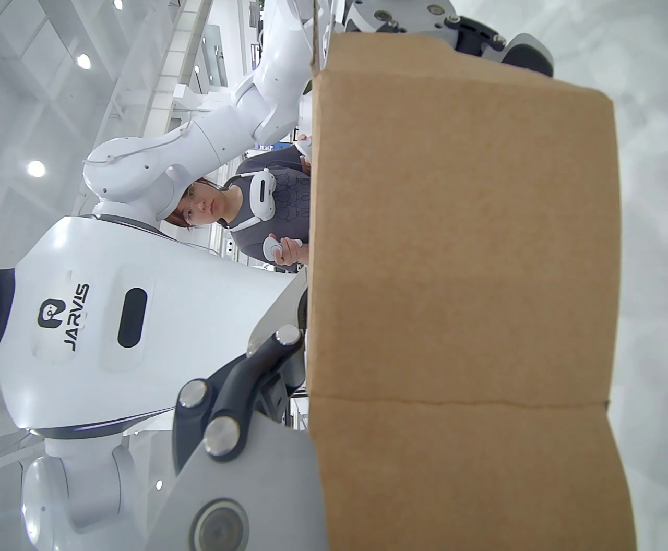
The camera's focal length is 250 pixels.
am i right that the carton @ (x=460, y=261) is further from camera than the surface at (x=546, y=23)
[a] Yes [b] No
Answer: b
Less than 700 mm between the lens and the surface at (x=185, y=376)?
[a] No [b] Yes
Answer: b
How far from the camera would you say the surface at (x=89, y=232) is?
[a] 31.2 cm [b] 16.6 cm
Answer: a
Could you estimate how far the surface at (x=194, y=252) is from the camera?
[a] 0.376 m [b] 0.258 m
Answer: a
